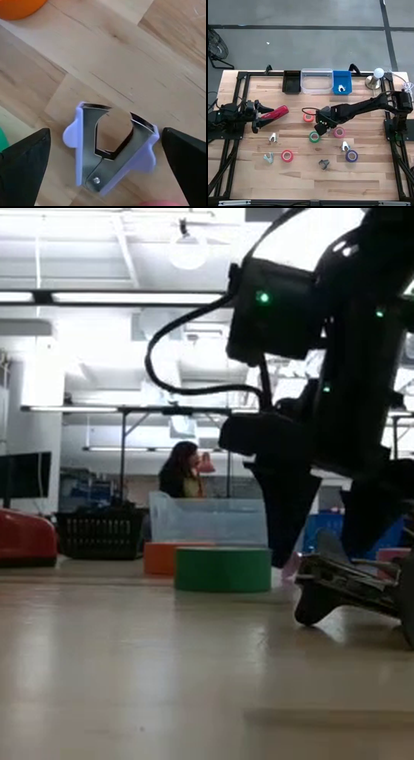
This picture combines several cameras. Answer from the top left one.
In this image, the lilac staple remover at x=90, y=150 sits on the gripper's left.
